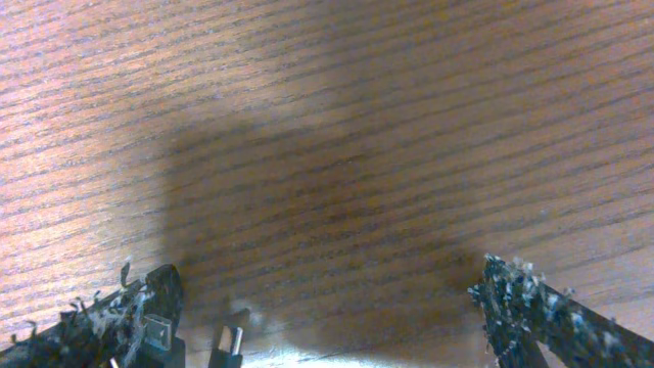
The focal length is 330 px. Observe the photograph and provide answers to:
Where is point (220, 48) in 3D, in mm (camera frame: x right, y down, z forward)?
(-30, -39, 96)

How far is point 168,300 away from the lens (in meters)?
0.083

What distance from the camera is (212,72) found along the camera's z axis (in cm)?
9.6

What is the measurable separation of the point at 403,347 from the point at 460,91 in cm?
7.6

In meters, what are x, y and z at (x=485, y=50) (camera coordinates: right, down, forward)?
(0.046, -0.038, 0.095)

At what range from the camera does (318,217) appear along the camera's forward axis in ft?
0.316

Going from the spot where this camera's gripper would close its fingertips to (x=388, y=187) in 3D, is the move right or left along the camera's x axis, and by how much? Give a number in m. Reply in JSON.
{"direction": "right", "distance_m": 0.019}

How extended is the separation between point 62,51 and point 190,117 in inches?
1.67

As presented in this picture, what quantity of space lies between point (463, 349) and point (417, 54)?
0.087m

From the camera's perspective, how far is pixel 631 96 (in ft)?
0.309

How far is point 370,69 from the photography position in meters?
0.095

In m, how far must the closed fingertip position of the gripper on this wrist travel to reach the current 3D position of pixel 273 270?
0.017

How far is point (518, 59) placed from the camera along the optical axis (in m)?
0.094

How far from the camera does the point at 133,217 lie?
0.319ft

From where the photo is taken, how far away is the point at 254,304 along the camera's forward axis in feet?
0.319

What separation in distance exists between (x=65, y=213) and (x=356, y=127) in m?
0.089

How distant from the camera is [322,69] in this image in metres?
0.095

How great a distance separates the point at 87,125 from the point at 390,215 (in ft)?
0.304

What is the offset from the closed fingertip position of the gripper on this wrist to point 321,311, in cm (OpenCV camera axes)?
(-0.1, 0.3, 0.2)

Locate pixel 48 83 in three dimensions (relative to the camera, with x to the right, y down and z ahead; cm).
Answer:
(-8.1, -2.9, 9.6)
